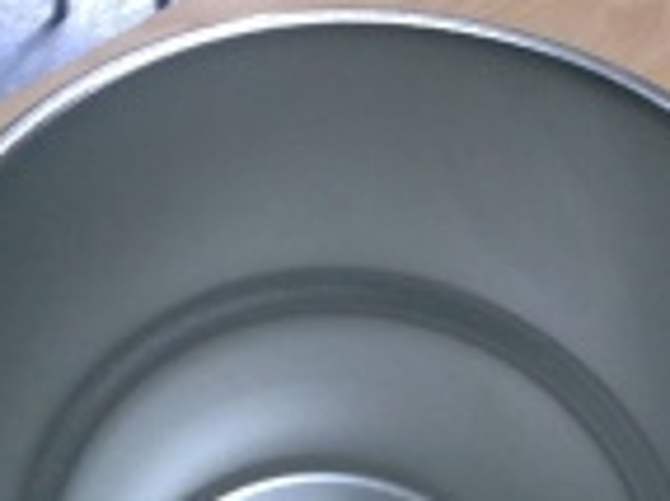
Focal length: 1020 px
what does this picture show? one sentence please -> a blurry close-up of a round, dark grey object with a shiny silver rim, in front of a light wood-coloured surface.
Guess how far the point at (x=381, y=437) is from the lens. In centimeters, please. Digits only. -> 12.3
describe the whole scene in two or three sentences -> a big round grey object with a bright silver rim fills most of the view, with a darker ring inside it and a shiny silvery curve at the bottom. behind it is a light brown surface that looks like wood. in the top left corner there's a blurry pale bluish patch with some dark marks.
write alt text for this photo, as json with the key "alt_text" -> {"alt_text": "close-up of a round dark grey object with a silver rim against a light wood-coloured surface"}
